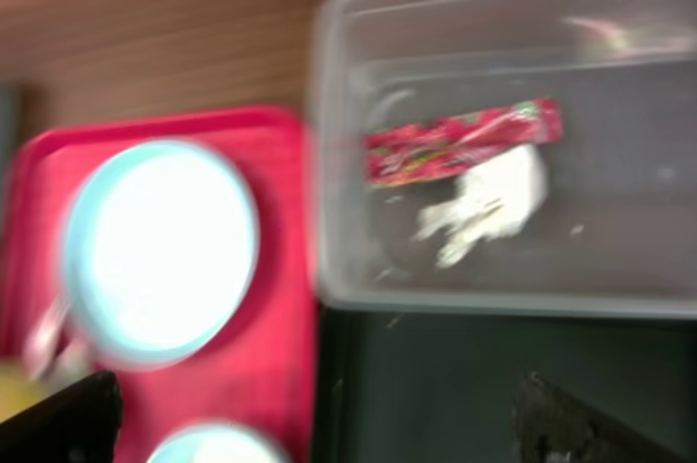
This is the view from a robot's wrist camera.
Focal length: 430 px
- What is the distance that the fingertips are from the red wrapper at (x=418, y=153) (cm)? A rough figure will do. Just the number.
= 25
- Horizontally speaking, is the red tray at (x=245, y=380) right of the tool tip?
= no
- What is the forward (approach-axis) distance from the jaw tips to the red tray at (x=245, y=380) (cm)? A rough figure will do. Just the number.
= 19
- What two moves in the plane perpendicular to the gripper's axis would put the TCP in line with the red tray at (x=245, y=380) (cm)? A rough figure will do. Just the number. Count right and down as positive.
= [-6, 17]
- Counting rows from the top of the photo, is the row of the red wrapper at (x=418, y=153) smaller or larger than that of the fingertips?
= smaller
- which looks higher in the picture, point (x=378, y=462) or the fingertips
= the fingertips
